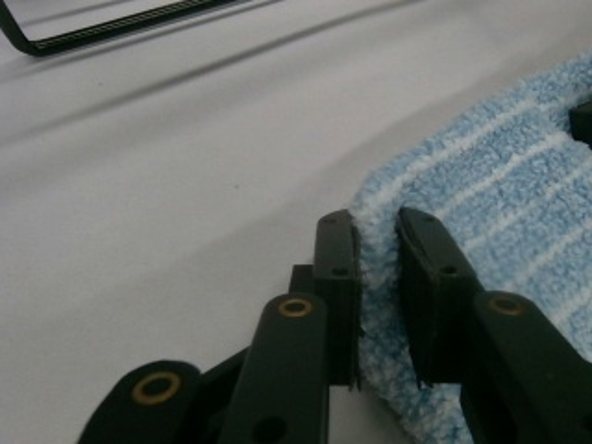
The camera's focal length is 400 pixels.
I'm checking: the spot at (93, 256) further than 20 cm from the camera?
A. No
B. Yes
A. No
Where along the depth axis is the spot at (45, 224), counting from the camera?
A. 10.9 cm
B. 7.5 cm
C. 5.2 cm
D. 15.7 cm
A. 10.9 cm
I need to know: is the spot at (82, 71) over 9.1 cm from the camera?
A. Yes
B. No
A. Yes
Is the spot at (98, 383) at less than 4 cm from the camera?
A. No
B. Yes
A. No
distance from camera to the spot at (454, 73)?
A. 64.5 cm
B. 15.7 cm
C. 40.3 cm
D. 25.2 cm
B. 15.7 cm
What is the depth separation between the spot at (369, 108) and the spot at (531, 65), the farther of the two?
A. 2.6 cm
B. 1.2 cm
A. 2.6 cm
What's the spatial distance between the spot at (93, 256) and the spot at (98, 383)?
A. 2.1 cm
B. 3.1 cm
B. 3.1 cm
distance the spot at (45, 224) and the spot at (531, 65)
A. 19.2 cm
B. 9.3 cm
A. 19.2 cm
